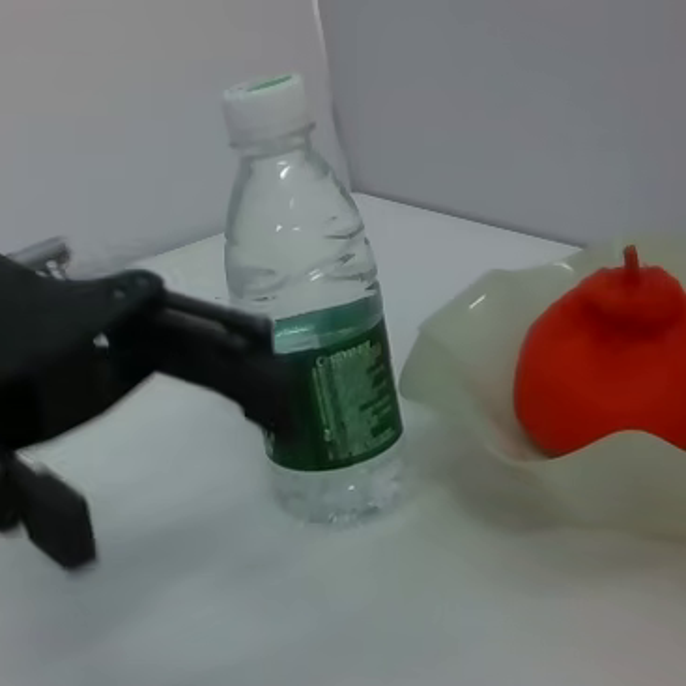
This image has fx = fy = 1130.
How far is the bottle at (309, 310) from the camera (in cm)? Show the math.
Real size ≈ 17.7 cm
Edge pixels: (258, 83), (357, 520)
Size in pixels = √((357 - 258)² + (520 - 83)²) = 448 px
Distance = focal length · real size / size in pixels = 1130 · 17.7 / 448 = 44.6 cm
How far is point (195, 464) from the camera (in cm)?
55.0
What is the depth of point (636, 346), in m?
0.449
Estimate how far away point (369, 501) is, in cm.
46.6
